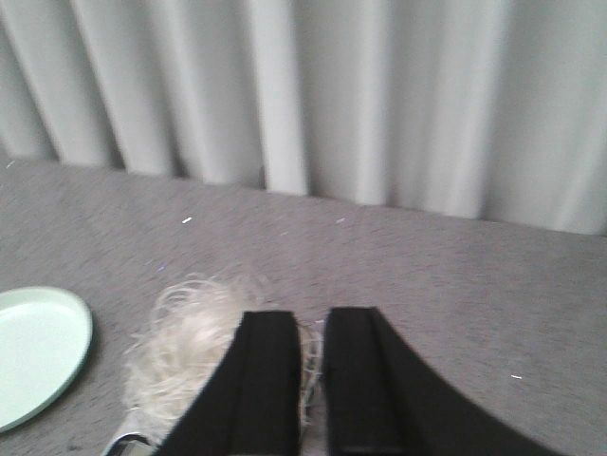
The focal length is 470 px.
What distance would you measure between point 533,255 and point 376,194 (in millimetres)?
221

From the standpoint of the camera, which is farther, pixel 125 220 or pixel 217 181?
pixel 217 181

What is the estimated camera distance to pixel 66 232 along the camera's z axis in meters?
0.66

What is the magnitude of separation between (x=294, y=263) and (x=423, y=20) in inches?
12.85

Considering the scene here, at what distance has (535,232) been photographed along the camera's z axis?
63.2cm

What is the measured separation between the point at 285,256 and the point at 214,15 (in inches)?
12.85

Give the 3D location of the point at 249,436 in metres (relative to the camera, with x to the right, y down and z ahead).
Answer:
(-0.007, 0.032, 0.068)

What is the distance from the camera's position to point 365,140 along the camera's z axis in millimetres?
640

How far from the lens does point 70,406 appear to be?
0.45 metres

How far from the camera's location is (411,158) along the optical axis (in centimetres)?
66.2

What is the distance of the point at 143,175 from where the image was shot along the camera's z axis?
2.515ft

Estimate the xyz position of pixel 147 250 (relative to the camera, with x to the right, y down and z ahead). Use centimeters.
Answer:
(-20.3, 4.4, 62.0)

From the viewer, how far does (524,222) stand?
663 millimetres

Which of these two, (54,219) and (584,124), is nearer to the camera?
(584,124)

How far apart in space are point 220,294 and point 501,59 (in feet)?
1.32

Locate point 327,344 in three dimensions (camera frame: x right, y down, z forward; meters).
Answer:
(0.006, 0.026, 0.096)

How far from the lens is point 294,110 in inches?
25.31

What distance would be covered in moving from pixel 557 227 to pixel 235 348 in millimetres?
660

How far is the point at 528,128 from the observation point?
0.59 meters

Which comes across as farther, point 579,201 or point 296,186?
point 296,186

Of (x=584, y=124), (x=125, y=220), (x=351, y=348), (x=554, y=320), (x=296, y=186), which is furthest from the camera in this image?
(x=296, y=186)

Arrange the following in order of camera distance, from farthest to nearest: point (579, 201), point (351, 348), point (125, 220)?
point (125, 220), point (579, 201), point (351, 348)

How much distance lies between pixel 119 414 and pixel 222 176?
0.41 meters
